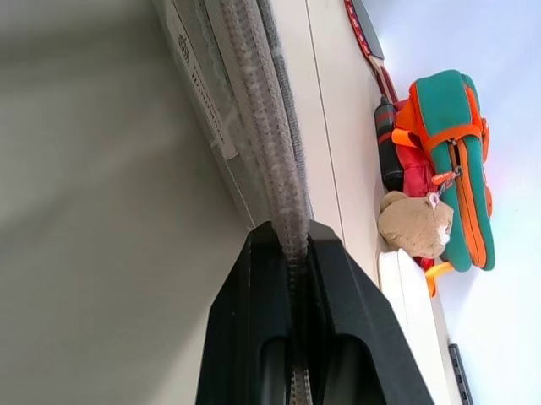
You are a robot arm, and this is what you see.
Input: Depth check: is the point at (x=374, y=294) in front of the point at (x=22, y=121) from the camera's point of view? (yes/no)
Output: Yes
Input: Please tell me whether the point at (x=33, y=251) or the point at (x=407, y=312) is farther from the camera.
Output: The point at (x=407, y=312)
Input: Looking at this photo, what's the depth of the point at (x=268, y=122)?
Output: About 6.5 centimetres
Input: Need depth of the point at (x=363, y=45) from the camera.
Output: About 56.7 centimetres
Input: How long would a straight line from the point at (x=268, y=122) to the point at (x=22, y=121) be?
Output: About 8.7 centimetres
Input: Compute the depth of the point at (x=423, y=218) in camera coordinates.
Output: About 35.1 centimetres
Input: what is distance between the point at (x=374, y=294) and the point at (x=407, y=312)
Output: About 27.5 centimetres
